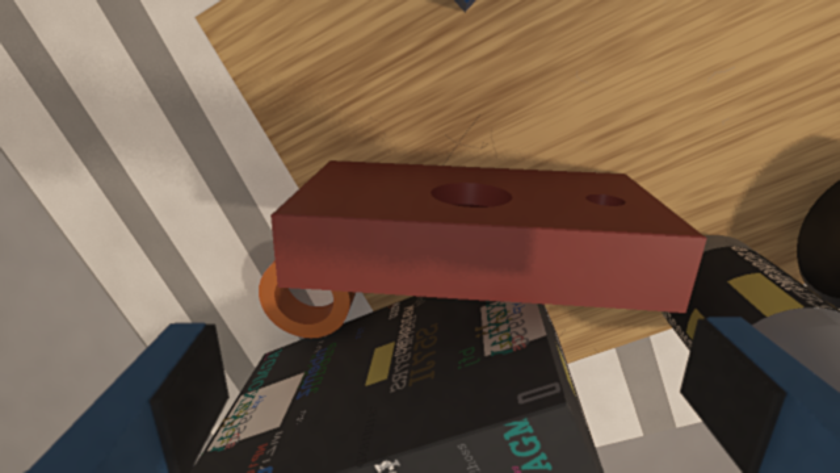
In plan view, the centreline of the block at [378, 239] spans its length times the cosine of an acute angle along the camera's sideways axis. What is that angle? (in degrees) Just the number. 2
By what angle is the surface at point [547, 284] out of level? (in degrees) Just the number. 0
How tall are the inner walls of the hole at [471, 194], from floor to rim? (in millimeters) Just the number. 10
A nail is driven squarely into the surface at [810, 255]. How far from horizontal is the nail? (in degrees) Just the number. 0
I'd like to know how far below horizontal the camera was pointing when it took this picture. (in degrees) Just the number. 67
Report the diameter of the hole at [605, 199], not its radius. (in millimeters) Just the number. 15
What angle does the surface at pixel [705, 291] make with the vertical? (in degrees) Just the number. 0
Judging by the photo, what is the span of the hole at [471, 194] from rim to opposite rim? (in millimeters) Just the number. 33
